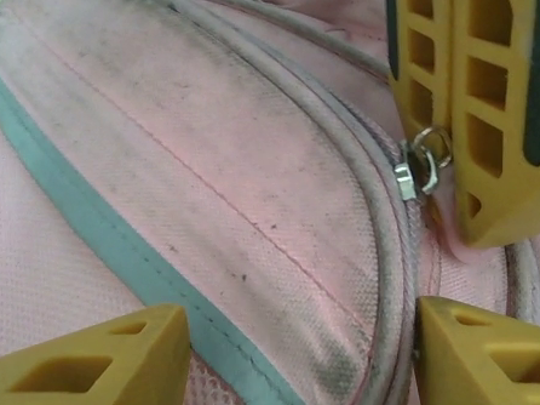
What's the lateral misalignment of the large pink fabric backpack near (133, 141) relative to the jaws?
A: left 1.7 inches
B: right 1.7 inches
Answer: A
Determine if the end effector, advanced 0.85 inches along its pointing direction, would still be short of the large pink fabric backpack near (133, 141).
A: No
B: Yes
Answer: B
